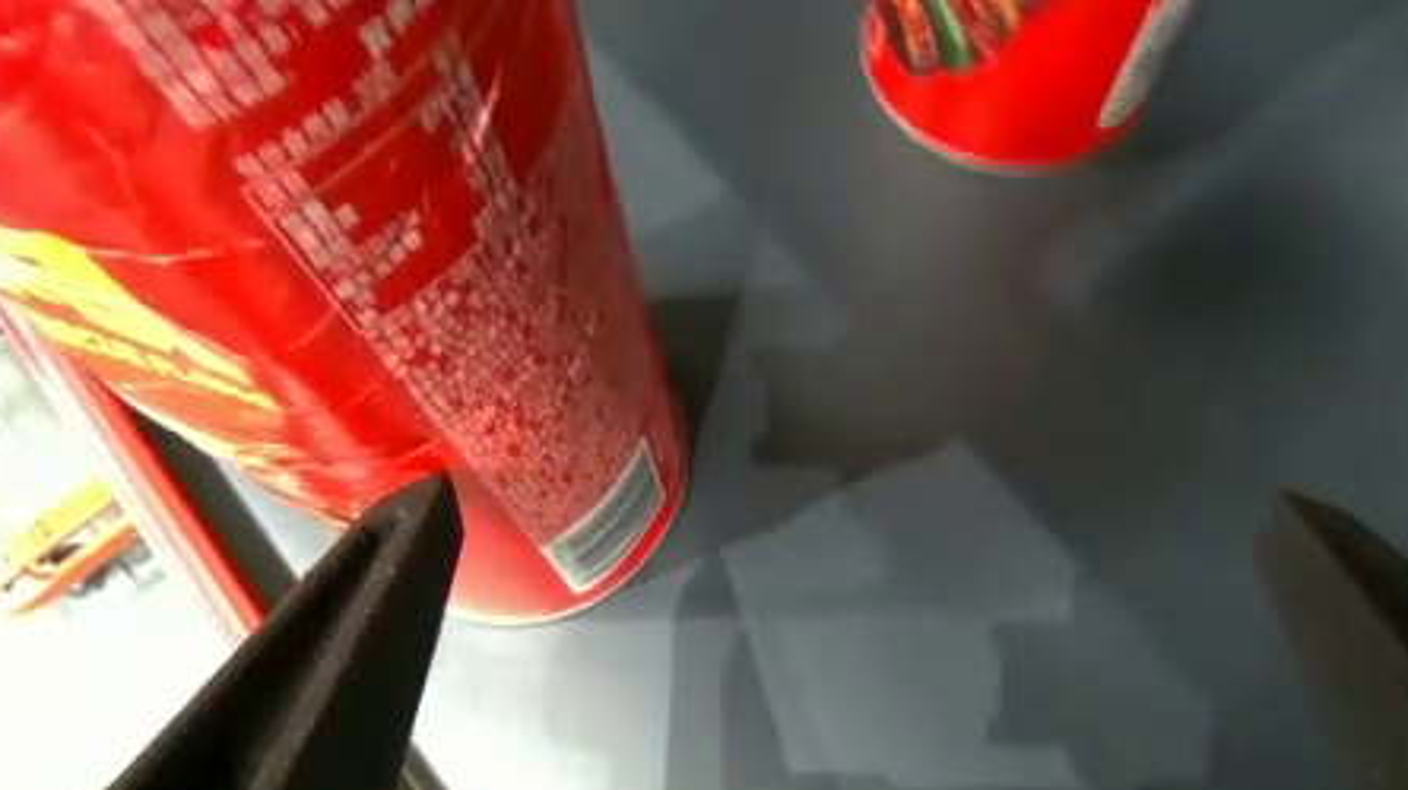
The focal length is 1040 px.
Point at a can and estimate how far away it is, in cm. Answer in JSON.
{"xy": [1010, 55], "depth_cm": 20.6}
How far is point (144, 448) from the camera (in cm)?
21.8
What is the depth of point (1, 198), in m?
0.08
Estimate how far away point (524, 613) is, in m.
0.20
